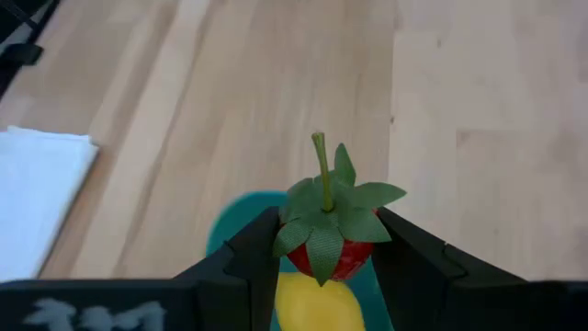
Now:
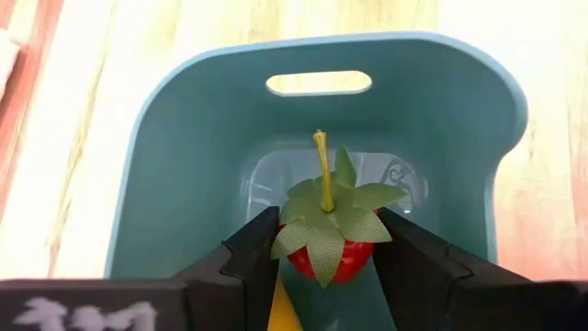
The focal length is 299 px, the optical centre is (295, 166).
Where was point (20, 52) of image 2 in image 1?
[99, 151]
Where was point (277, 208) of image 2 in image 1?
on the gripper
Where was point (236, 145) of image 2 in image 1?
hidden
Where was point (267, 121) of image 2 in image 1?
hidden
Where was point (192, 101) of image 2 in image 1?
[237, 219]
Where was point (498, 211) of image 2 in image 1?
hidden
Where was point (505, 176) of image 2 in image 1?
hidden
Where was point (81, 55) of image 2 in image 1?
[144, 157]
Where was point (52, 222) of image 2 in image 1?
hidden
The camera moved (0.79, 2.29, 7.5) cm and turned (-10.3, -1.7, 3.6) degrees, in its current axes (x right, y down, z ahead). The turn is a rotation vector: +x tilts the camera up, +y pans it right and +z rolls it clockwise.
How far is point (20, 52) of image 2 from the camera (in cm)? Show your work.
Match in image 1: (99, 151)
Lens distortion: small
Without the rotation = (99, 151) rotated by (10.3, 1.7, -3.6) degrees = (105, 109)
Disparity in x = 105 - 20 = 85 px
Pixels from centre = 105 - 295 = -190 px
Depth = (focal length × move right - pixels from centre × move ahead) / disparity = (299 × 0.79 - (-190) × 7.5) / 85 = (236.21 - (-1425)) / 85 = 1661.21 / 85 = 19.5 cm
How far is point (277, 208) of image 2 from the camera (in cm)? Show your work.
Match in image 1: it moves with the camera, so can't triangulate
Estimated depth ≈ 10.2 cm
